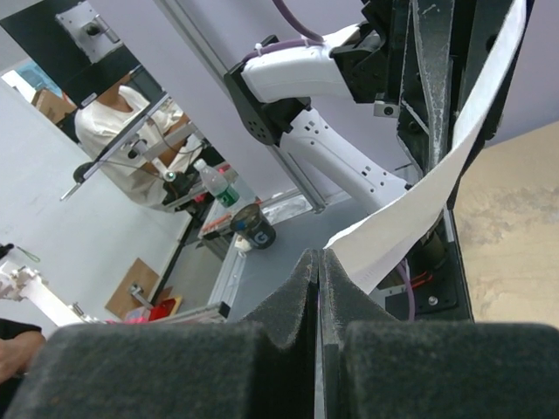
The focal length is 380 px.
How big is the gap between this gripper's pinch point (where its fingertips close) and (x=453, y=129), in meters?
0.093

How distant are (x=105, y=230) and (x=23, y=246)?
520mm

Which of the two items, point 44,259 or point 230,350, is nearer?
point 230,350

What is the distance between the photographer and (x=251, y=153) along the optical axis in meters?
1.022

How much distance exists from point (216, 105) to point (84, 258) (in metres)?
2.111

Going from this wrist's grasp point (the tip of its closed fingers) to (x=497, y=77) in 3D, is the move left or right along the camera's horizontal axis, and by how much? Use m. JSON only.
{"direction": "right", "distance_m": 0.085}

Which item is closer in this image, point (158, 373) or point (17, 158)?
point (158, 373)

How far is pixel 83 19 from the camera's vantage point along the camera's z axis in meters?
1.007

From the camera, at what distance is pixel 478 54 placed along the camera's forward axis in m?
0.173

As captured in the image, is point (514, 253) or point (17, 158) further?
point (17, 158)

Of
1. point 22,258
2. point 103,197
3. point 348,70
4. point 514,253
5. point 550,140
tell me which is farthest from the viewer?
point 103,197

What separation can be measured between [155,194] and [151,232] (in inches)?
55.00

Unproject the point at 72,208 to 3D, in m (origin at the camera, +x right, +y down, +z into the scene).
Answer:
(-1.371, -0.008, 2.691)

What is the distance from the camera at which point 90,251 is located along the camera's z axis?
8.790 feet

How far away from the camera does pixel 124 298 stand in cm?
274.2

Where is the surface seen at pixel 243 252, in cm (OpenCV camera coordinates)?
(-9.0, 11.0, 98.4)

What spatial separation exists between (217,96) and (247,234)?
333 millimetres

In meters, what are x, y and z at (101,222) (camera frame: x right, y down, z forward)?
(-1.241, 0.090, 2.815)

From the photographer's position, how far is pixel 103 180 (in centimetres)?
295.2

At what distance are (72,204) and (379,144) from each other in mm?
2473

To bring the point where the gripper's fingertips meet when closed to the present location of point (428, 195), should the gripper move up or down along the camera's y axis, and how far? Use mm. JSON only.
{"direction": "up", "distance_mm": 24}

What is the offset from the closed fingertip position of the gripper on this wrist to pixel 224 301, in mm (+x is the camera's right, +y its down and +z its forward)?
(-138, 194, 736)

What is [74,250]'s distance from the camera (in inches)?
102.21

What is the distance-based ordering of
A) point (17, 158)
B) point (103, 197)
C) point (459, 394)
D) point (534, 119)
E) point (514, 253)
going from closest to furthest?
point (459, 394) → point (514, 253) → point (534, 119) → point (17, 158) → point (103, 197)

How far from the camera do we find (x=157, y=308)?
2.750m

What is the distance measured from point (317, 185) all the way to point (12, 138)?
2.421 m

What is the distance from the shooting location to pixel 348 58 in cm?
33.8
